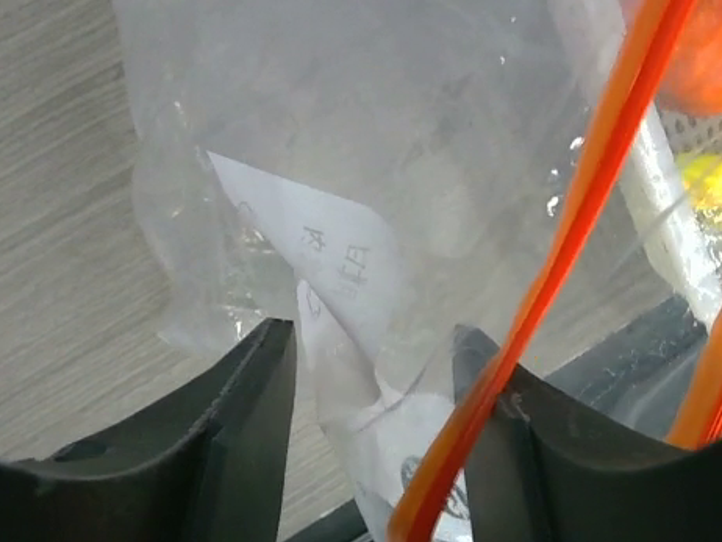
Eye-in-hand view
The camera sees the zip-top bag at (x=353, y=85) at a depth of 33 cm.
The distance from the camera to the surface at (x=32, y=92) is 30 cm.
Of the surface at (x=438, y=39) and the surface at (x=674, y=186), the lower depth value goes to the surface at (x=674, y=186).
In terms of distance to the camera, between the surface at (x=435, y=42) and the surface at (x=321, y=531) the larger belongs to the surface at (x=321, y=531).
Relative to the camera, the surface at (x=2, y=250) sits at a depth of 31 cm.
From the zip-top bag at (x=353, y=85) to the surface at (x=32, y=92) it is 16 cm.
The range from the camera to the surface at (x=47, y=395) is 33 cm.
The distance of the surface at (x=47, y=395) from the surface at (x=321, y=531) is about 18 cm.
